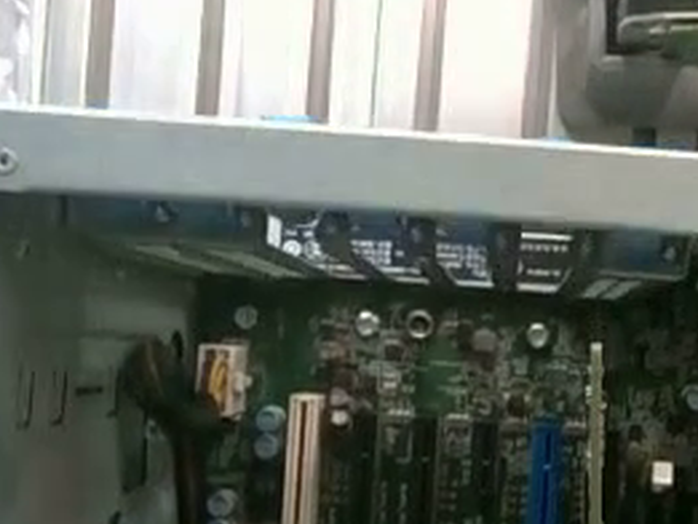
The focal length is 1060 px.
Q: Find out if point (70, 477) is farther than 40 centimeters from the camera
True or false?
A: False.
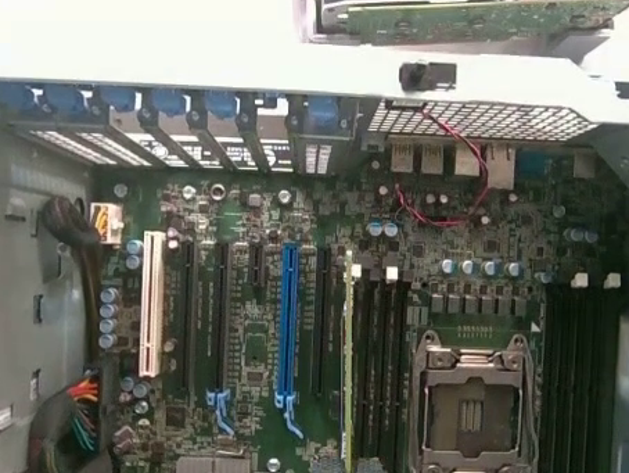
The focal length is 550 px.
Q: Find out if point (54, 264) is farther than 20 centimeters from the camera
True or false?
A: True.
